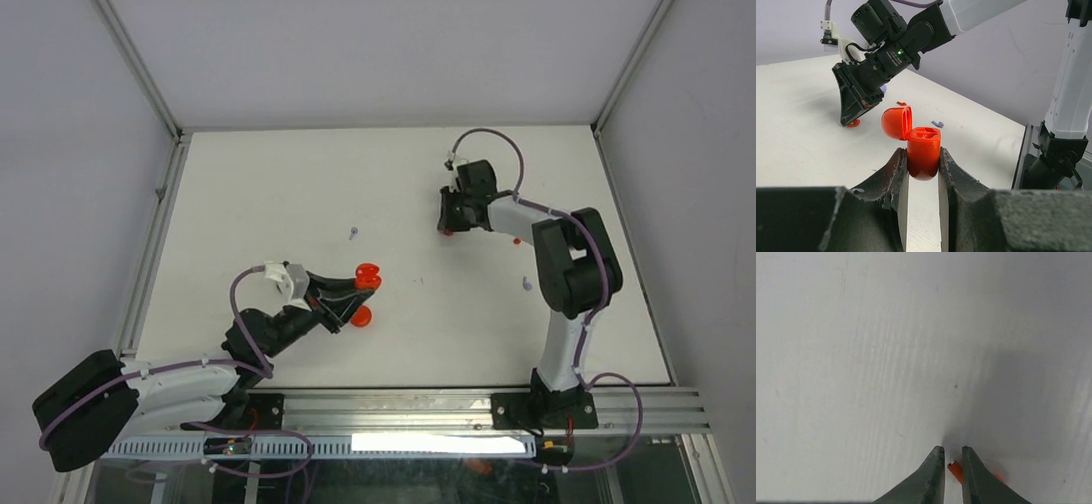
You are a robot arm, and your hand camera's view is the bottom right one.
(1) Estimate the distance from the fingertips to the red earbud @ (955,472). In inches, please. Tell me briefly.
Solution: The fingertips are 0.5 inches from the red earbud @ (955,472).
